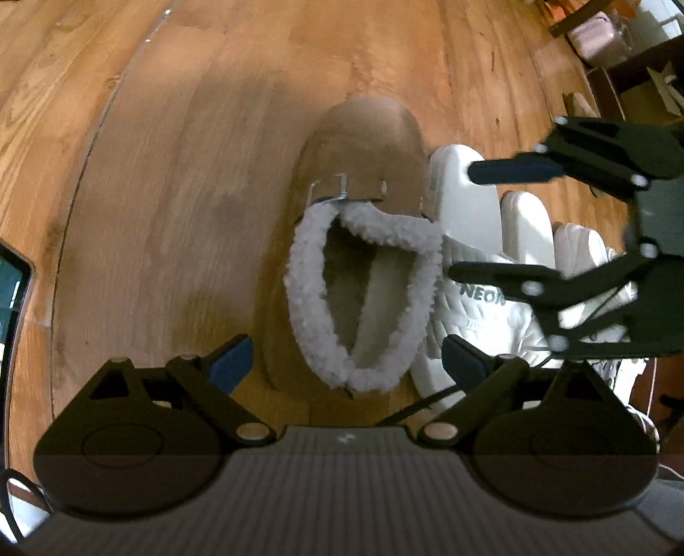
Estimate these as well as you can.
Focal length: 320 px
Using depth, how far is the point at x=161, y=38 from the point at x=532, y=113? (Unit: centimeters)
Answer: 53.2 cm.
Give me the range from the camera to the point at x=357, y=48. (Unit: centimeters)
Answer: 27.3 cm.
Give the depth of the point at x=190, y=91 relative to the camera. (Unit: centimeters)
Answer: 19.8 cm.
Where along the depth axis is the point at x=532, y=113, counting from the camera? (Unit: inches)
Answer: 16.7 in.
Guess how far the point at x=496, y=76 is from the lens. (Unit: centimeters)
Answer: 39.1 cm.
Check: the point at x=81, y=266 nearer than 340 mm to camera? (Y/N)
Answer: Y.
